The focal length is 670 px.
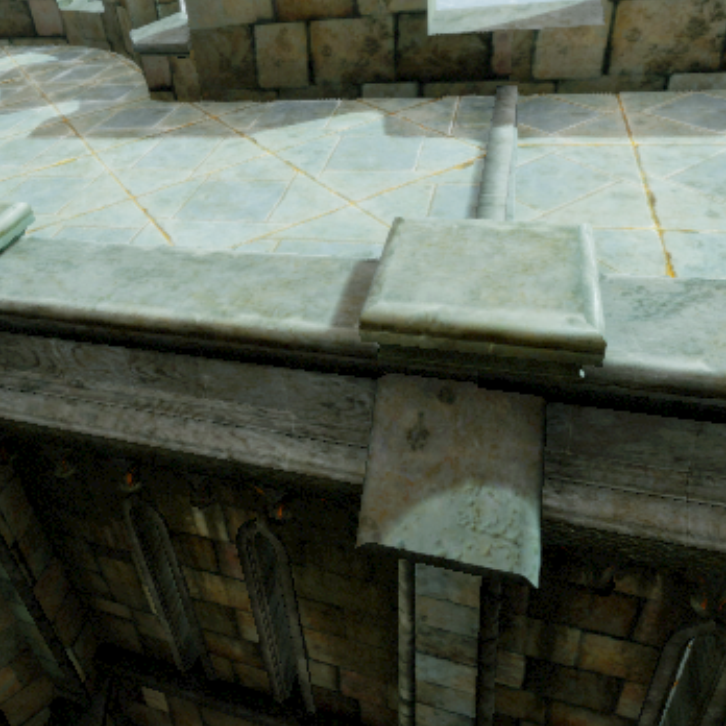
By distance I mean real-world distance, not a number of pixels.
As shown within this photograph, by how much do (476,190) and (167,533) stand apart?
3.39 metres

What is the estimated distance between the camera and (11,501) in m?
5.18

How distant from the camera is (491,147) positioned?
16.1ft

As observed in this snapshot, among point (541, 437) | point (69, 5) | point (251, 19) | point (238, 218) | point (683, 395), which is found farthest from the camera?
point (69, 5)

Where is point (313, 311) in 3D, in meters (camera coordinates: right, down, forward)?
(-0.26, -0.27, 3.36)

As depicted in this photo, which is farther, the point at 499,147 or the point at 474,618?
the point at 499,147

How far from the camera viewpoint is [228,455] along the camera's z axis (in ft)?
12.9

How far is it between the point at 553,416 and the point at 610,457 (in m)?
0.35

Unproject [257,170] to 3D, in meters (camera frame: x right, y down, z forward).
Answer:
(-0.84, -1.55, 5.11)

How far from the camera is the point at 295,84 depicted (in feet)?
20.5

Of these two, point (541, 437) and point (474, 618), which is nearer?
point (541, 437)

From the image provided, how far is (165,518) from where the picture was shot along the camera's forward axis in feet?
16.7

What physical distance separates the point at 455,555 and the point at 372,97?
4.53 meters

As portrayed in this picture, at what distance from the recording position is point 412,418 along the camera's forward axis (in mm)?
3327

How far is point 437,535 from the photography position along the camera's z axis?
3209 mm

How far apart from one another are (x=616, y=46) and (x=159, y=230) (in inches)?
159

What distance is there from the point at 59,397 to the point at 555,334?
9.98 feet

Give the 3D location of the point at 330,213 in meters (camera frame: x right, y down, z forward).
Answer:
(-0.23, -1.03, 4.47)

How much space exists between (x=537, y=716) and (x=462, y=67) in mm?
5151

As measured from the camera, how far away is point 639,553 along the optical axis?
361 centimetres

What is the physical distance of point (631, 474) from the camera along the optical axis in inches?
140

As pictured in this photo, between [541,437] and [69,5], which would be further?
[69,5]

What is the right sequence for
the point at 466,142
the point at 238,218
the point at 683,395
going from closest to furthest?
the point at 683,395 < the point at 238,218 < the point at 466,142
